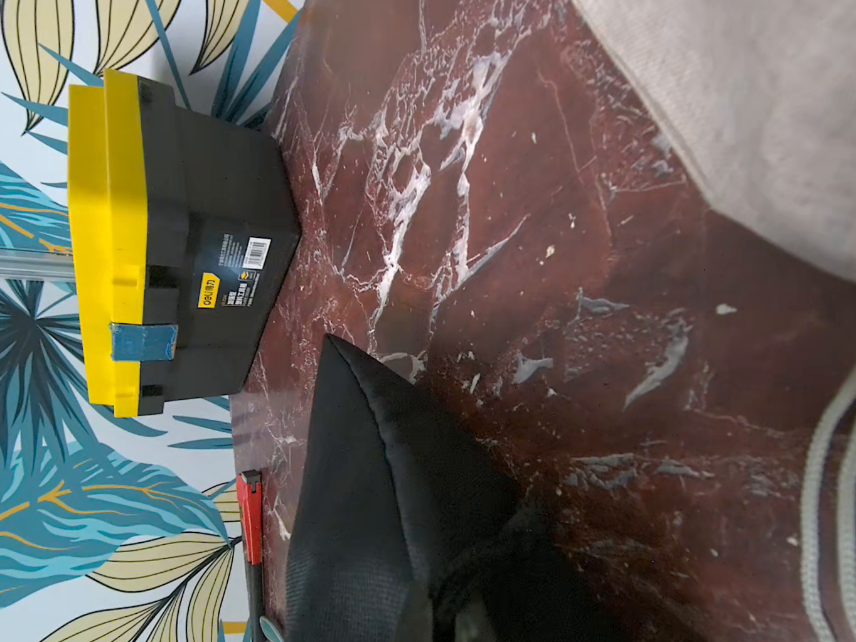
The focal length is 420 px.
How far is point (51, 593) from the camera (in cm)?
58.0
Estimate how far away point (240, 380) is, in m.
0.61
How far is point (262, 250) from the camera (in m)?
0.42
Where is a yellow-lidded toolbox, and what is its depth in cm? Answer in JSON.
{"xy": [184, 226], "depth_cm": 35.3}
